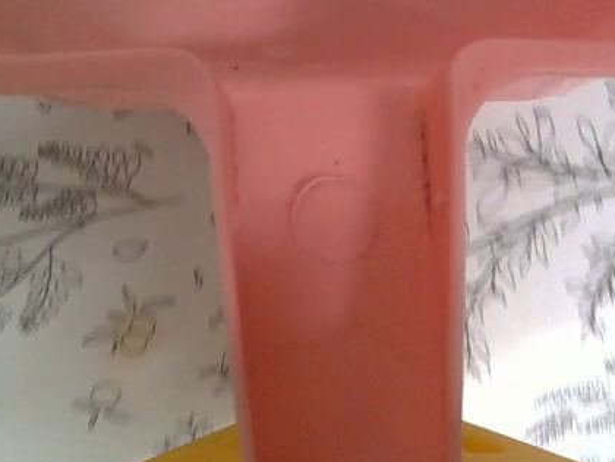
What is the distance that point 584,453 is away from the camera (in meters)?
0.124

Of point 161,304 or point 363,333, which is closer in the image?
point 363,333

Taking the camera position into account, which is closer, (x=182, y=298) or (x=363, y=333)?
(x=363, y=333)

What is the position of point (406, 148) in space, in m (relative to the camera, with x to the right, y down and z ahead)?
(0.011, -0.009, 0.065)

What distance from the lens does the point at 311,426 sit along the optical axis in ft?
0.234

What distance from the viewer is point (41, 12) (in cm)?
10.6

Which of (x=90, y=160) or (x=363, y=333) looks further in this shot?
(x=90, y=160)

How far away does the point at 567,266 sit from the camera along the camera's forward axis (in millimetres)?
119

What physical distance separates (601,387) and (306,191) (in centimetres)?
9.5

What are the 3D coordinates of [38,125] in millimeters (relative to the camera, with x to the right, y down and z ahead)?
(-52, -20, 113)

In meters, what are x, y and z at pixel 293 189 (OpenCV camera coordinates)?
(-0.001, -0.005, 0.066)

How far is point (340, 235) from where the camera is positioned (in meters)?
0.067

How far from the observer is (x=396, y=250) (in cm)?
6.7

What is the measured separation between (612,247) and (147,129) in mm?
100

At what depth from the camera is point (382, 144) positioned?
0.213 feet

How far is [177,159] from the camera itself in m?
0.115

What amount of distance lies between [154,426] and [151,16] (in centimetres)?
8.1

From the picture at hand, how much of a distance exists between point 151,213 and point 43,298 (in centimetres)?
2.8

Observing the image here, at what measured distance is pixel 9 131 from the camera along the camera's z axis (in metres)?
0.113

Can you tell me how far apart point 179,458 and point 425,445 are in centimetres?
3.2
